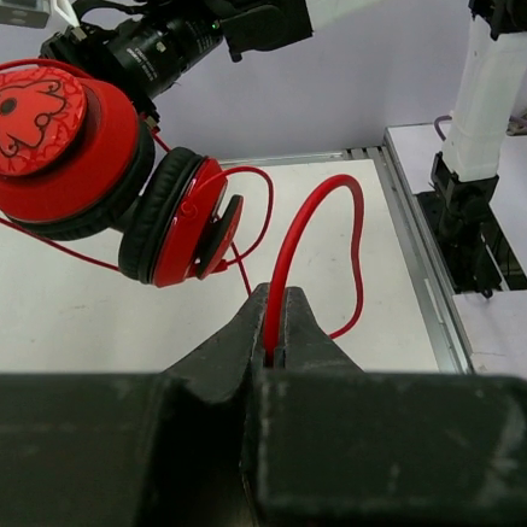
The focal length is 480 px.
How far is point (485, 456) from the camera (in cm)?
3.1
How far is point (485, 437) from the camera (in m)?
0.032
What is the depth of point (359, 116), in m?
0.886
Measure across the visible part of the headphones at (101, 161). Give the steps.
True size ≈ 7.8 cm
Edges: (66, 240), (128, 101)
Size in the image = √((128 - 66)² + (240 - 101)²) = 152 px
